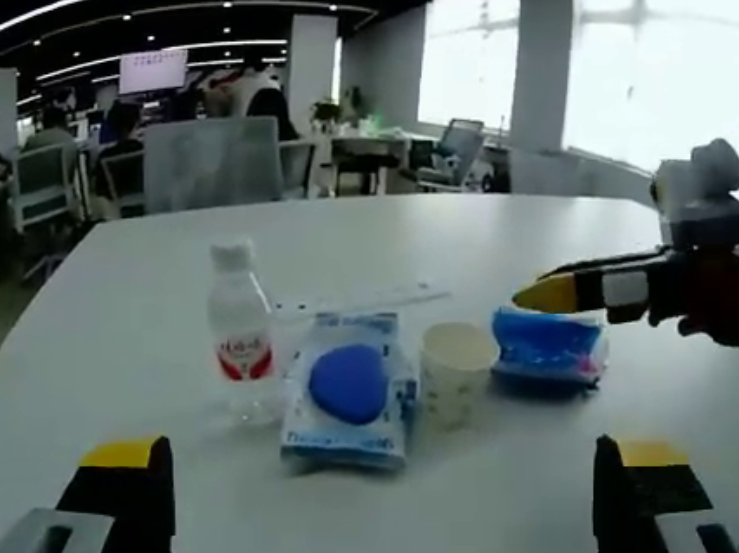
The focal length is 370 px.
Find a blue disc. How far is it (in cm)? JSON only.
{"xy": [349, 387], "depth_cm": 35.2}
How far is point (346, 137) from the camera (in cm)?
313.6
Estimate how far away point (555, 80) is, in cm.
238.5
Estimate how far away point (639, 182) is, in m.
1.919
